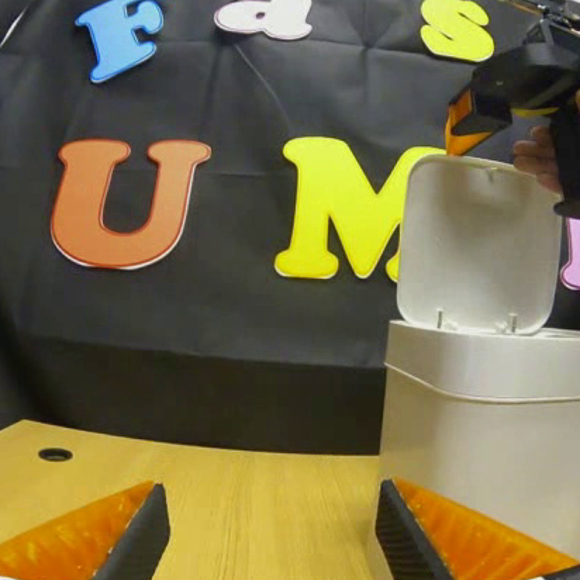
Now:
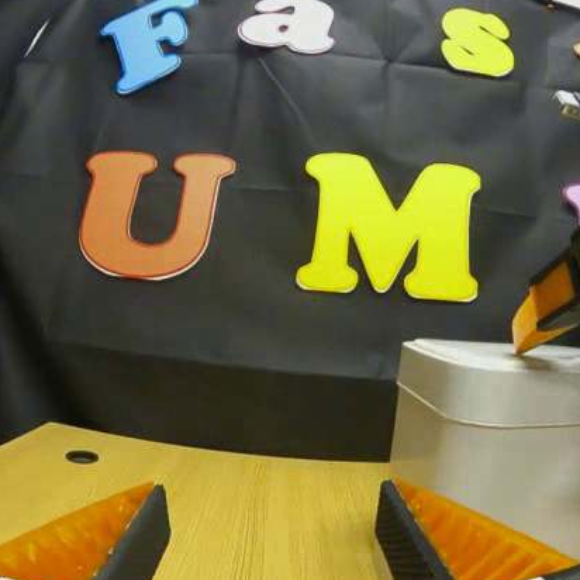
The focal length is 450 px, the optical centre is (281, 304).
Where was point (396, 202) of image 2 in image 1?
[376, 185]
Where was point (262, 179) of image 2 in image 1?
[239, 164]
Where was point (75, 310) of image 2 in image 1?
[47, 302]
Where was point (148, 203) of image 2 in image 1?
[122, 191]
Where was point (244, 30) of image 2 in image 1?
[220, 17]
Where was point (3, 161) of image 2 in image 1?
out of view
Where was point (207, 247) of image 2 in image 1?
[182, 234]
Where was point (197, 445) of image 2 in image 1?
[175, 441]
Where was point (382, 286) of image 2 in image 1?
[363, 271]
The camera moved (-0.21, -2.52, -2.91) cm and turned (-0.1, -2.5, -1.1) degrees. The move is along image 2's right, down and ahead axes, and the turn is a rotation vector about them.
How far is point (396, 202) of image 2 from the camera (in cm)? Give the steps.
Same point in image 1: (376, 185)
Lens distortion: too large to triangulate
Depth by eye ≈ 78.0 cm
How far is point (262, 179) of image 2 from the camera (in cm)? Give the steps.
Same point in image 1: (239, 164)
Lens distortion: too large to triangulate
Depth by eye ≈ 79.2 cm
